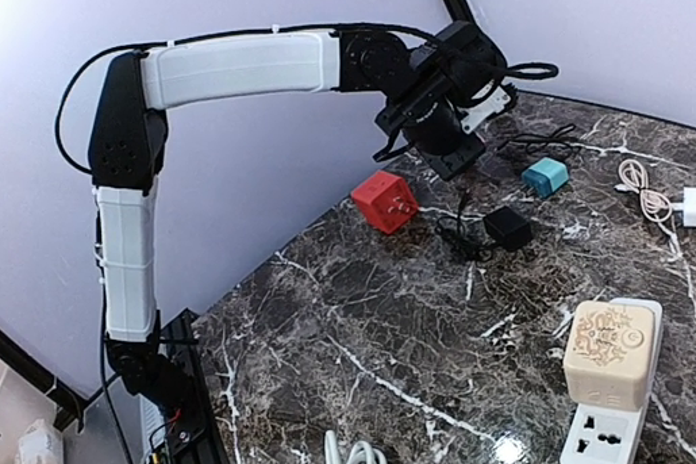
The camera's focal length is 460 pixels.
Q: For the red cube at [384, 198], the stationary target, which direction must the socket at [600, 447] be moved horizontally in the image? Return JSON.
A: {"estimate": "left"}
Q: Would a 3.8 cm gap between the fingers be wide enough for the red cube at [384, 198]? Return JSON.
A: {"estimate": false}
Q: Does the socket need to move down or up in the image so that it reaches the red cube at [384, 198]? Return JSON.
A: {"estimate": "up"}
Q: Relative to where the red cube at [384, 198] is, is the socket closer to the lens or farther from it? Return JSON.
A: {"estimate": "closer"}
